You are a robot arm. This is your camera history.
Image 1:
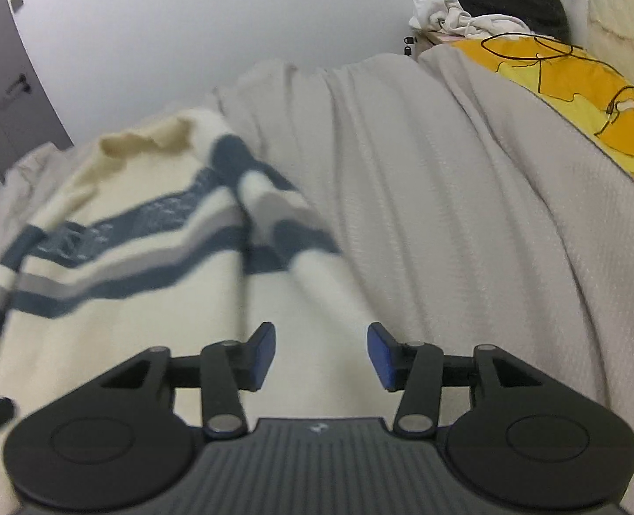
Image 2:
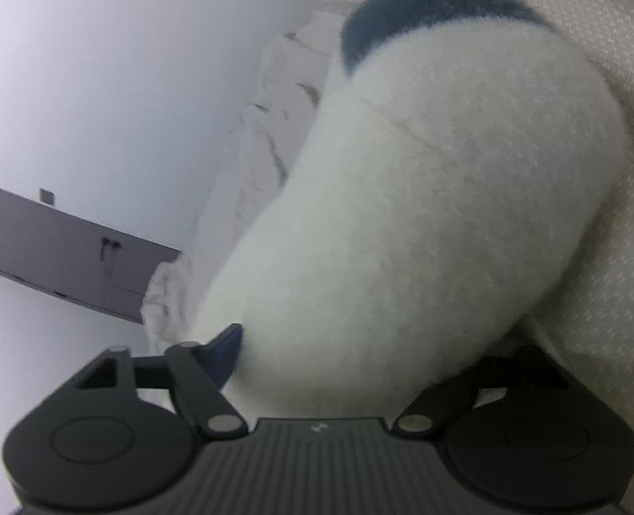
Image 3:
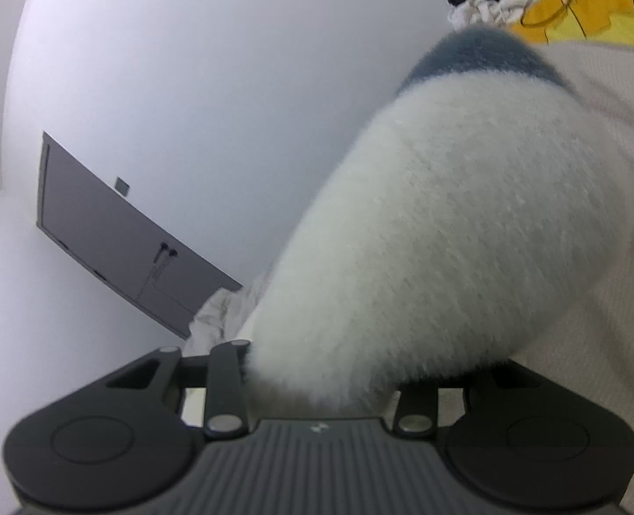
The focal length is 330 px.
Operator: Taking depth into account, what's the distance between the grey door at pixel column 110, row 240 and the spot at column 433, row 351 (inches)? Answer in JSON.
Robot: {"estimate_in": 82.7}
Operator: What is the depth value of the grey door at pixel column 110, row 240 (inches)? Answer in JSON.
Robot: {"estimate_in": 67.6}
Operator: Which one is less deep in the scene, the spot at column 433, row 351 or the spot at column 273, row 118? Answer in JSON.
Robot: {"estimate": "spot at column 433, row 351"}
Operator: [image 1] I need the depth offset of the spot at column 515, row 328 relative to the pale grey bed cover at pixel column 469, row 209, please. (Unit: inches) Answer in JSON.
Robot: {"estimate_in": -2.6}
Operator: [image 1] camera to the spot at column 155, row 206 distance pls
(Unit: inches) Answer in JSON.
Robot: {"estimate_in": 14.8}
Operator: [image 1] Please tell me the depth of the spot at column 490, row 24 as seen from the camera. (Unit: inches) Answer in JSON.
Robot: {"estimate_in": 21.3}
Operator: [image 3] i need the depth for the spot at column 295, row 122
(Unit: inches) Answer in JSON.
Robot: {"estimate_in": 44.9}
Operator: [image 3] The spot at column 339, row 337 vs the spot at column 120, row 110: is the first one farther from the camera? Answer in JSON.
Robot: {"estimate": false}
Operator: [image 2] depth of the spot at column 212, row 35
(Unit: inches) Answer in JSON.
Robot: {"estimate_in": 33.5}
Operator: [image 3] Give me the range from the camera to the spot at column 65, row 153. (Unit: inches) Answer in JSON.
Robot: {"estimate_in": 54.5}
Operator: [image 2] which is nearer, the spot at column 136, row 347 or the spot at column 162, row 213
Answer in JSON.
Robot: {"estimate": "spot at column 162, row 213"}
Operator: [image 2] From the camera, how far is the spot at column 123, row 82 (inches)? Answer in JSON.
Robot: {"estimate_in": 35.6}
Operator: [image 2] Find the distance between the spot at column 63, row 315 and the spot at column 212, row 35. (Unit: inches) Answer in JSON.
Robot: {"estimate_in": 79.6}
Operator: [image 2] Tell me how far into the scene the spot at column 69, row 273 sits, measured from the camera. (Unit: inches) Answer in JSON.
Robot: {"estimate_in": 63.0}
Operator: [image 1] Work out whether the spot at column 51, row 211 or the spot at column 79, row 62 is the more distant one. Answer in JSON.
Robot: {"estimate": "spot at column 79, row 62"}
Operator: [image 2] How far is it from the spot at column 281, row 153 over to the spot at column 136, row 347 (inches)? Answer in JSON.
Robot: {"estimate_in": 81.3}
